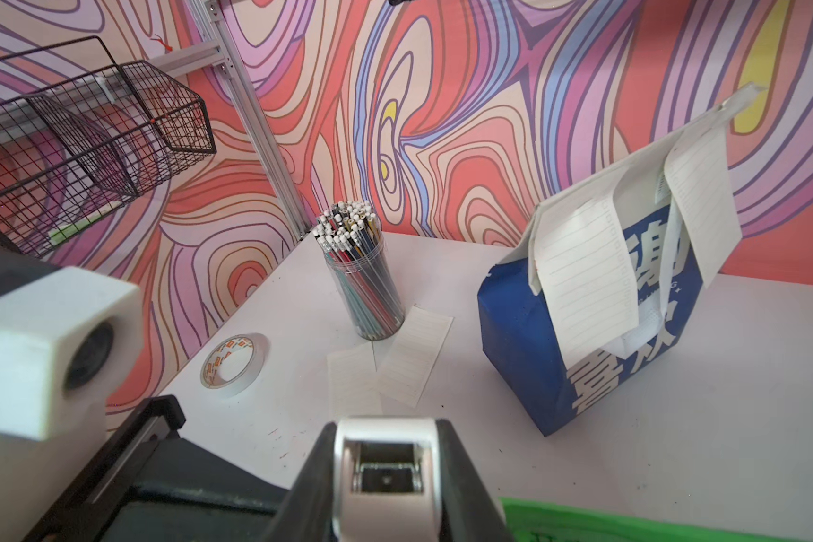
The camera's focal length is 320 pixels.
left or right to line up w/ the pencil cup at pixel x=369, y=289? Left.
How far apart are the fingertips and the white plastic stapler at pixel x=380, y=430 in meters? Roughly 0.011 m.
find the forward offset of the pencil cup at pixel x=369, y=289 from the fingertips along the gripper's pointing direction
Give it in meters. Roughly 0.301 m.
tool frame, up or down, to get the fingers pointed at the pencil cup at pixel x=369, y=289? Down.
